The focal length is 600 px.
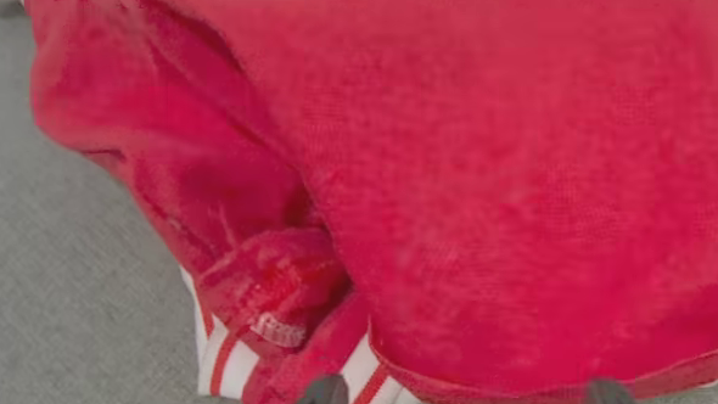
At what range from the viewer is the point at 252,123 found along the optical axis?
0.176 metres

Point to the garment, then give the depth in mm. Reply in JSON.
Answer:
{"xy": [533, 158], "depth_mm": 142}

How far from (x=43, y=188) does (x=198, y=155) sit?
0.390 ft

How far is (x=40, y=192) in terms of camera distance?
0.248 meters

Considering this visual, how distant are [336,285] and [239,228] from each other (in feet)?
0.094

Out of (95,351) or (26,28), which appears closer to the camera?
(95,351)

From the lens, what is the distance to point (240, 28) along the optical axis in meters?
0.147

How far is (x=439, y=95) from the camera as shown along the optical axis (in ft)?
0.476

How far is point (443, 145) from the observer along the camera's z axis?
0.142m

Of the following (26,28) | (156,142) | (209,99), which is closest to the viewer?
(156,142)

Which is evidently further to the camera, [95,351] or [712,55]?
[95,351]

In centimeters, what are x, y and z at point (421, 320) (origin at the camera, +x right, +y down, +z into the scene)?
(1.4, 2.7, 13.6)

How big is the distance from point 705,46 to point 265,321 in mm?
137

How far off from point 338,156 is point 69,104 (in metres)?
0.106

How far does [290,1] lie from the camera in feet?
0.506

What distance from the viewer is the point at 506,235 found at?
5.42 inches

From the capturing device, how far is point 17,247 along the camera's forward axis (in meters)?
0.232

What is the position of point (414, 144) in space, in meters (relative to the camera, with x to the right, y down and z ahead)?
(0.013, -0.013, 0.142)
